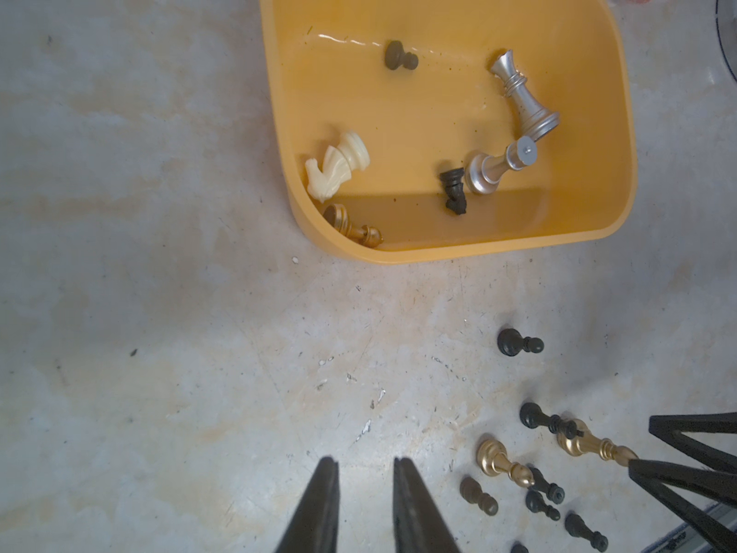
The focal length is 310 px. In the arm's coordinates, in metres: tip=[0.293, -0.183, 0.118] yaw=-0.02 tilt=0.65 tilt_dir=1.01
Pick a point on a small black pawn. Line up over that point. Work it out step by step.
Small black pawn: pixel (535, 502)
Going straight down, the gripper lands at: (292, 388)
Error right in the picture ≈ 0.195 m
Error up in the picture ≈ -0.098 m
Picture right, in the arm's axes = (cos(yaw), sin(yaw)) = (cos(-0.02), sin(-0.02)) = (1.000, -0.020)
Picture up, in the arm's axes = (-sin(yaw), cos(yaw)) = (0.020, 1.000)
Move = error right × picture right + error up × picture up = 0.195 × (1.000, -0.020) + (-0.098) × (0.020, 1.000) = (0.193, -0.102) m
Target = tip + move = (0.293, -0.183) + (0.193, -0.102) = (0.486, -0.285) m
Length of the move = √(0.193² + (-0.102)²) = 0.218 m
Lined up already (within 0.02 m)? 0.218 ≥ 0.02, so no
